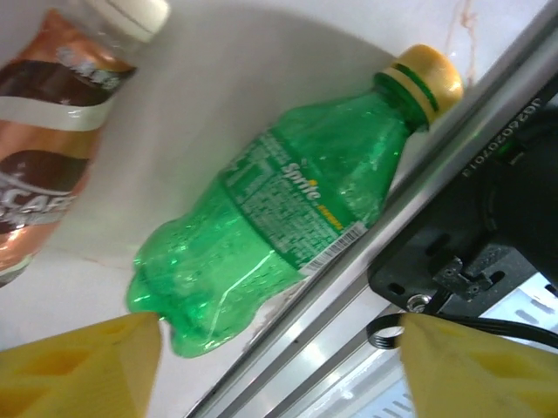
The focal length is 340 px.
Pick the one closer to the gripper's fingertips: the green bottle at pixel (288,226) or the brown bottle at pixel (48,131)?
The green bottle.
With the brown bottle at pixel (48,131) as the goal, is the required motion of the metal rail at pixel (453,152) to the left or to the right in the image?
Left.
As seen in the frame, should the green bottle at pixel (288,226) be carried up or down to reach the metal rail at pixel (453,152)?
Up.
